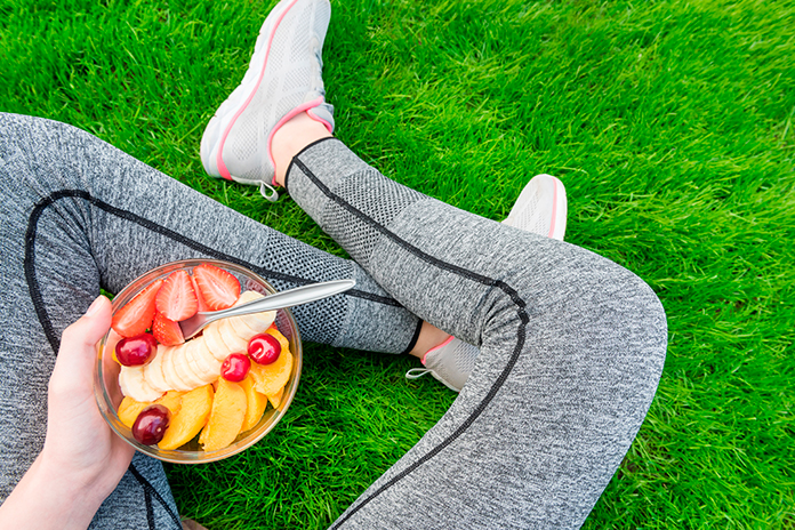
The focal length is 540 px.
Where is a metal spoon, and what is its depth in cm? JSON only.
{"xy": [268, 303], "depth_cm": 37.1}
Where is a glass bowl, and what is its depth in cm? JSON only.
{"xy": [192, 449], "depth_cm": 37.7}
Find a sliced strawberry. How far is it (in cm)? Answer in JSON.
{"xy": [137, 312], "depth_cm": 37.1}
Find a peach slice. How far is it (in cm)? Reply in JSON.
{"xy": [224, 416], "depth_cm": 36.7}
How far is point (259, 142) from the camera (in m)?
0.595
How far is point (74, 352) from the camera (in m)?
0.359
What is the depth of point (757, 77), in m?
0.685
